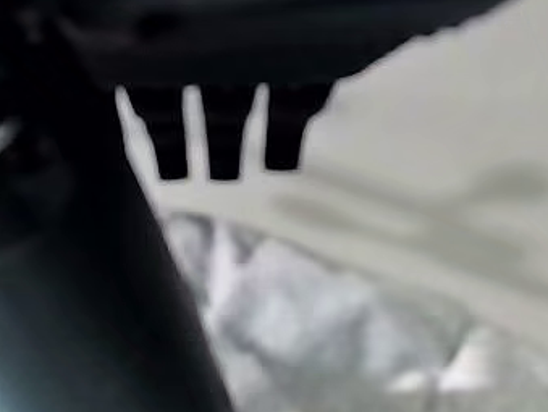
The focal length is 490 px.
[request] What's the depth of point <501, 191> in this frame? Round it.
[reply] 0.58 m
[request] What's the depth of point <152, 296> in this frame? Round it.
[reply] 0.07 m
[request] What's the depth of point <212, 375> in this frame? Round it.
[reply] 0.10 m
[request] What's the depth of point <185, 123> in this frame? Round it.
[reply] 0.13 m
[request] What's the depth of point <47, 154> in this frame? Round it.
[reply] 0.06 m
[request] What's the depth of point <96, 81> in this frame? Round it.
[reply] 0.06 m
